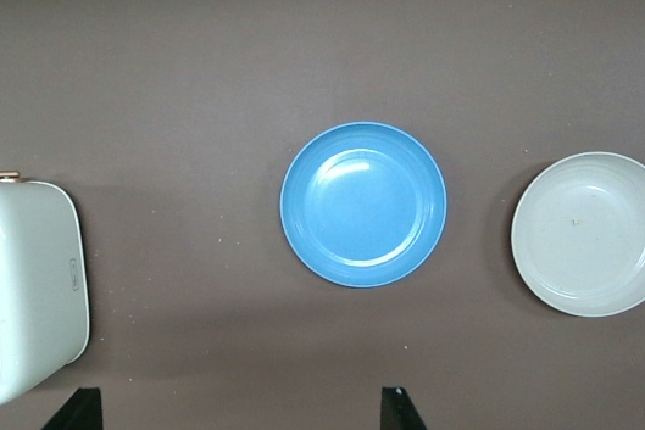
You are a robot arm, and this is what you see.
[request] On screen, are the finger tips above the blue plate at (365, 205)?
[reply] no
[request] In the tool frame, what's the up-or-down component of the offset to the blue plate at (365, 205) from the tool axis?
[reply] up by 1.6 inches
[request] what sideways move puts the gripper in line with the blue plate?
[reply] right by 4.8 inches
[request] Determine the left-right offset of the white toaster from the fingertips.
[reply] left by 9.0 inches
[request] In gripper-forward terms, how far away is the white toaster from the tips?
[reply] 11.7 inches
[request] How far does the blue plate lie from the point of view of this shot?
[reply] 22.9 inches
